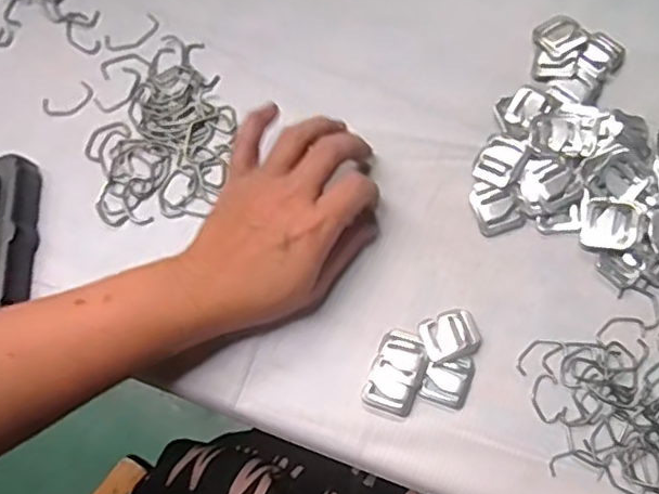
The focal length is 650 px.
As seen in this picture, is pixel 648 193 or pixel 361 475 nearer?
pixel 648 193

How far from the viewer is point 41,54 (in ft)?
1.671

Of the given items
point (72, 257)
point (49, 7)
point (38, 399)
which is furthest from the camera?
point (49, 7)

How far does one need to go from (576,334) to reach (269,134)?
22.9 centimetres

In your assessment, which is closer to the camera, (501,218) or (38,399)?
(38,399)

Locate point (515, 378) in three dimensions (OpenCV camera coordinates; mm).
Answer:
(115, 81, 384)

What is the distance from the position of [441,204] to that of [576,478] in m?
0.195

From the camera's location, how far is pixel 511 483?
366 mm

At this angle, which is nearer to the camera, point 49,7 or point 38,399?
point 38,399

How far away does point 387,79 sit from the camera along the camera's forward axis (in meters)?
0.461

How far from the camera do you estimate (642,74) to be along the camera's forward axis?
434 mm

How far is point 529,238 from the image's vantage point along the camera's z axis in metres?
0.409

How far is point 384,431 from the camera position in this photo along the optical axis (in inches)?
15.17

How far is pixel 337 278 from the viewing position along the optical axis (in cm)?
41.8

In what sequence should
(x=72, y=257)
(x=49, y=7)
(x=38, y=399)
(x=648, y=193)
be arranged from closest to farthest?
1. (x=38, y=399)
2. (x=648, y=193)
3. (x=72, y=257)
4. (x=49, y=7)

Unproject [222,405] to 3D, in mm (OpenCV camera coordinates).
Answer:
(-65, 100, 414)

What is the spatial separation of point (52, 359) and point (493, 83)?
31.6cm

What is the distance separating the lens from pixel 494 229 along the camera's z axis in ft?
1.357

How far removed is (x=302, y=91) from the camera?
46.8 cm

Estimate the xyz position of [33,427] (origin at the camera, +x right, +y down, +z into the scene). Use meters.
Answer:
(-0.155, 0.098, 0.371)

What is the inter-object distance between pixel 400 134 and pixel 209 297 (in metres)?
0.169

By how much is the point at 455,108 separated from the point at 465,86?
0.018 meters

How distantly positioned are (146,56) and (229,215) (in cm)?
16.0
